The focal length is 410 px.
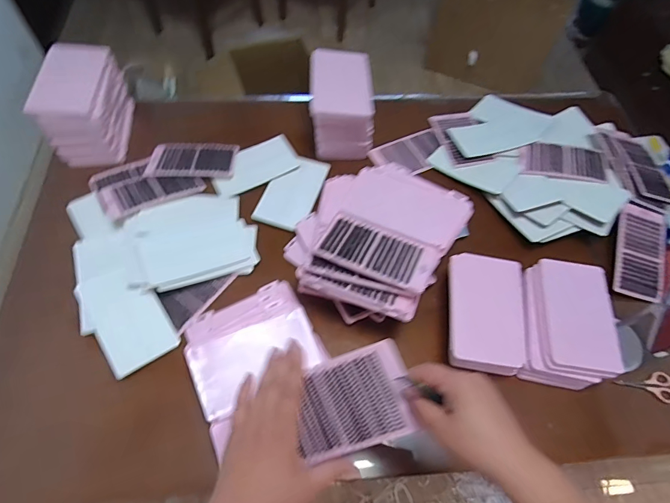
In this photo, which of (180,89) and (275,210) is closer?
(275,210)

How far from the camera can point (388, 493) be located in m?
1.282

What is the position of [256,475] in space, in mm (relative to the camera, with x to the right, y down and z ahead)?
(-71, 204, 376)

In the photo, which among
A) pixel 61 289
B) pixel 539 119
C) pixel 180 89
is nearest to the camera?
pixel 61 289

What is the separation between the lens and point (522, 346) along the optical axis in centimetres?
66.0

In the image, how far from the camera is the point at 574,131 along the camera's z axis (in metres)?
0.926

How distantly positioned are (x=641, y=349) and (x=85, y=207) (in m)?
1.039

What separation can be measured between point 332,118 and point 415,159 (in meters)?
0.213

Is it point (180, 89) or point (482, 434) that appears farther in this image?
point (180, 89)

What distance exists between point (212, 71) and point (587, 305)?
2288 millimetres

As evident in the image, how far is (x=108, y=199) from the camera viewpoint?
0.772m

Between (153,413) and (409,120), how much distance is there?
82.8cm

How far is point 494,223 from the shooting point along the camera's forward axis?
0.831 m

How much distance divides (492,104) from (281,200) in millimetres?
578

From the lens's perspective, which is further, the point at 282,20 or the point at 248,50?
the point at 282,20

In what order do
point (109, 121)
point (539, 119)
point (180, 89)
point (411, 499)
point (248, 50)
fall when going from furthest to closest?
point (180, 89), point (248, 50), point (411, 499), point (539, 119), point (109, 121)

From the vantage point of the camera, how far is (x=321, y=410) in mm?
471

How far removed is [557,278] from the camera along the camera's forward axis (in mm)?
684

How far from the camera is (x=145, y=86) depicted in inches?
67.13

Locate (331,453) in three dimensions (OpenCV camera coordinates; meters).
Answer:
(-0.004, 0.230, 0.471)

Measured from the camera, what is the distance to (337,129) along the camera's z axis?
0.830 m

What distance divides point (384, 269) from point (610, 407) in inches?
52.44

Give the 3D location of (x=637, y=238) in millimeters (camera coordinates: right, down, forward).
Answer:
(570, -24, 778)
